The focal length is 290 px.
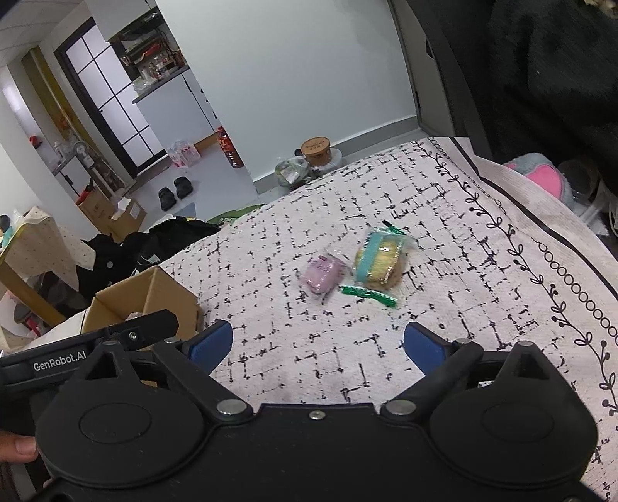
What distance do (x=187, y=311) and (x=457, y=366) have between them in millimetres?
321

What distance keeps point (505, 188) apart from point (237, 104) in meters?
1.20

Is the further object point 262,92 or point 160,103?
point 160,103

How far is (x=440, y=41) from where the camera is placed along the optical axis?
0.25 meters

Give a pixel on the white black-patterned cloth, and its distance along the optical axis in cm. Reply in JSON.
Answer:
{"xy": [444, 216], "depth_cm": 30.3}

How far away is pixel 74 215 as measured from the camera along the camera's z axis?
1.31 meters

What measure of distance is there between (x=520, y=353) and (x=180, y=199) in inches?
79.04

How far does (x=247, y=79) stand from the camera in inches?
42.22

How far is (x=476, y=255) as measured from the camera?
258mm

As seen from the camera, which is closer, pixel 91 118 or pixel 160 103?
pixel 160 103

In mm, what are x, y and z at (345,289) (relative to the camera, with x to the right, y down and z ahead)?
(30, 36, 299)

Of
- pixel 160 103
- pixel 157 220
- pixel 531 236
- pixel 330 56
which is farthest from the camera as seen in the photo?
pixel 160 103

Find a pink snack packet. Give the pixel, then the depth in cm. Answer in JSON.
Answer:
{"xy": [323, 274], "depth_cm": 29.7}

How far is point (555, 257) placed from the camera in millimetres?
208

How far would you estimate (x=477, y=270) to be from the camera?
0.814ft

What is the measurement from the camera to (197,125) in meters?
2.16

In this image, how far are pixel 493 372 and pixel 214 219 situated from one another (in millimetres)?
1487

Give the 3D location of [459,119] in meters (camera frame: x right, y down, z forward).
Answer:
(0.221, -0.209, 0.372)

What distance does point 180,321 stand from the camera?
0.994 ft

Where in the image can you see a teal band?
[369, 260]
